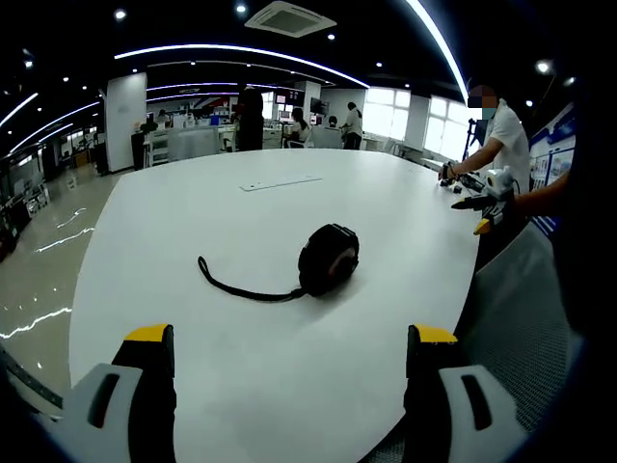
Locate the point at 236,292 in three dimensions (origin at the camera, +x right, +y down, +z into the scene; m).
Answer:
(-0.081, 0.075, 0.250)

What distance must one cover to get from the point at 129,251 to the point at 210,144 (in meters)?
1.451

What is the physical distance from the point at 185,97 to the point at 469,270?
7.573m

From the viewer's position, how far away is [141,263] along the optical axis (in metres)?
0.265

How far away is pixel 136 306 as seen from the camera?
0.199 m

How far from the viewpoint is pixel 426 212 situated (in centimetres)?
59.0

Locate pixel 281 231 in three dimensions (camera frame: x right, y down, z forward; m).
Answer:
(-0.032, -0.007, 0.394)

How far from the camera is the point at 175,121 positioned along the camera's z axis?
402.8 centimetres

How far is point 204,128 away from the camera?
1384 millimetres

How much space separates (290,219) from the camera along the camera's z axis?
1.439ft

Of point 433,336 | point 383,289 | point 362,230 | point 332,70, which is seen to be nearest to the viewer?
point 433,336

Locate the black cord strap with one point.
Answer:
(260, 296)

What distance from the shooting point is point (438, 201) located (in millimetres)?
736

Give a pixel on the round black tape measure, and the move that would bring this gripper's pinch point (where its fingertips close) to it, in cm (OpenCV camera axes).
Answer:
(328, 258), offset (3.1, -3.2, 11.9)

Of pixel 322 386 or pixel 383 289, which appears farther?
pixel 383 289

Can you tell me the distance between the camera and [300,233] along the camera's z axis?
0.392 meters

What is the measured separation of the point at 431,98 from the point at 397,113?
4.170 feet

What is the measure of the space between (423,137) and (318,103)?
3177mm

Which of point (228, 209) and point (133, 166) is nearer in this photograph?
point (228, 209)
